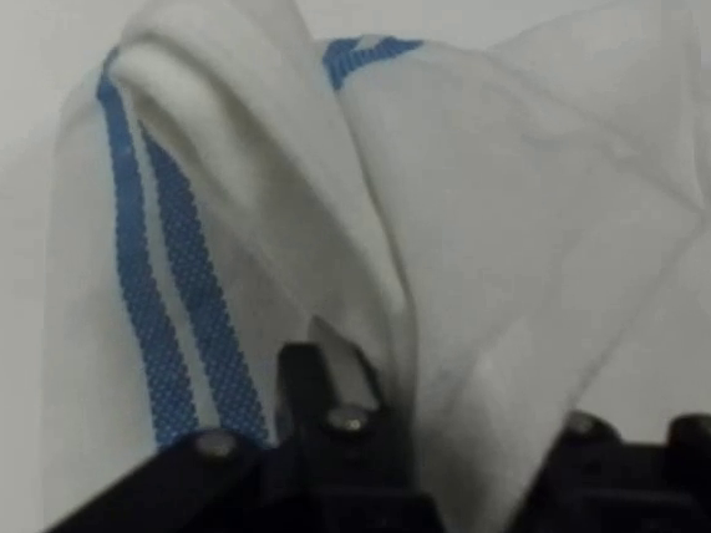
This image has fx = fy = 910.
how far away is point (443, 198) from point (80, 222)
Report lengths in inches. Return JSON.
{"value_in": 4.8}
does point (67, 81) sit closer to the lens than point (443, 198) does
Return JSON.
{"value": false}
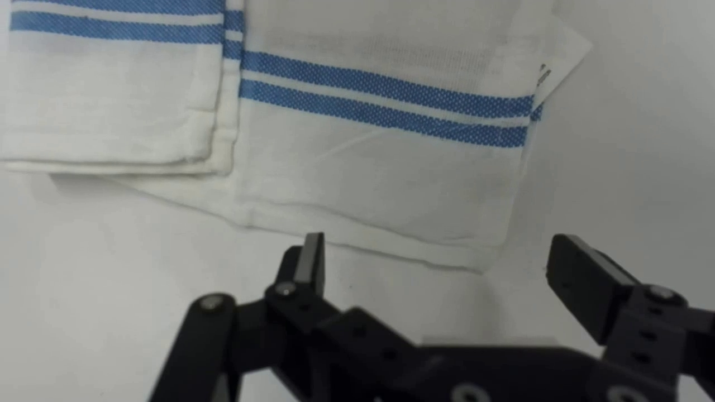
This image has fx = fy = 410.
how far away is point (56, 116) from point (461, 53)
Report lengths in inches. Return JSON.
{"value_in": 8.7}
does point (176, 361) sit closer to the lens than point (461, 53) does
Return JSON.
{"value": true}
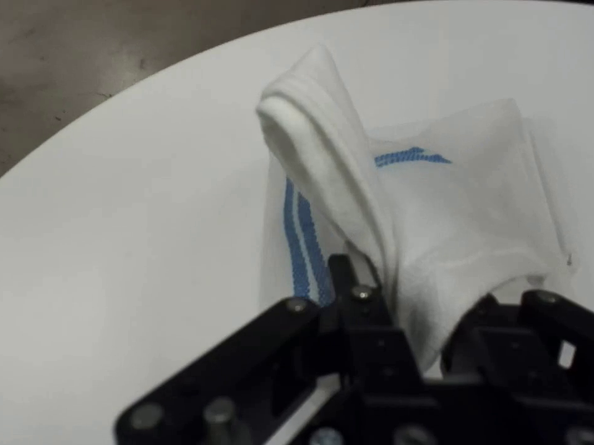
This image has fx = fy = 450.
how far away is point (67, 67) from point (250, 83)
Report lengths in inches. Return JSON.
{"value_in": 49.2}
does point (494, 63) sit closer to the lens than point (228, 371) does
Return JSON.
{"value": false}
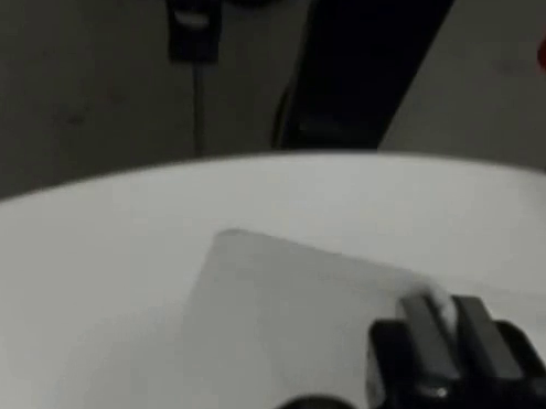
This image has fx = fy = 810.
how far away is point (491, 250) from point (506, 312)
Report lengths in inches. Return JSON.
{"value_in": 1.0}
does point (194, 247) sit closer to the lens than point (501, 153) does
Return JSON.
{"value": true}
